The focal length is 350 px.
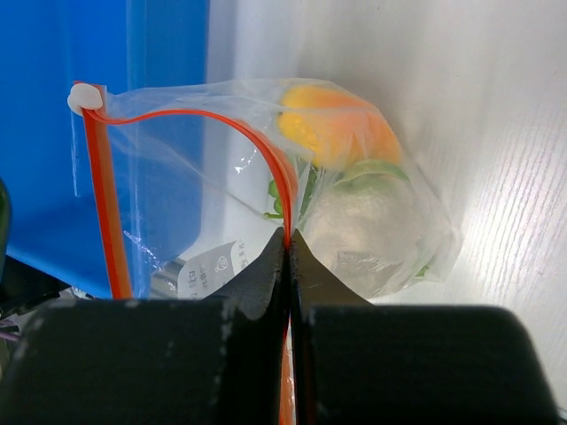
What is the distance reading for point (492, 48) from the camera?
0.904 feet

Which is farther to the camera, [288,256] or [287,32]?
[287,32]

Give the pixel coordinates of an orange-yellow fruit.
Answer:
(335,133)

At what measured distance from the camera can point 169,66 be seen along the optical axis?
1.070 feet

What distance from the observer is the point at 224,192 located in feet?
1.396

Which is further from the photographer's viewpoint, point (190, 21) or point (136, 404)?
point (190, 21)

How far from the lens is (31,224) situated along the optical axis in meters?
0.488

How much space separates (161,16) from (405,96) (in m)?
0.225

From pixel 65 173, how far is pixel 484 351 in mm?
591

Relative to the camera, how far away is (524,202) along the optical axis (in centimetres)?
29.3

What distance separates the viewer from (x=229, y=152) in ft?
1.338

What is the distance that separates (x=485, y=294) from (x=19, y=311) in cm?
55.4

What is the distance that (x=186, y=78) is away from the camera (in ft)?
1.164

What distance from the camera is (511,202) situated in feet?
0.976

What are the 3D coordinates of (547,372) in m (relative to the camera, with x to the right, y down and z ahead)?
(0.251, 0.155, 0.308)

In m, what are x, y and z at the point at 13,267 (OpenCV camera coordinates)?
(-0.354, 0.086, 0.471)

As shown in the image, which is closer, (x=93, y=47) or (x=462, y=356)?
(x=462, y=356)

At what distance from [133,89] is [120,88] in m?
0.202
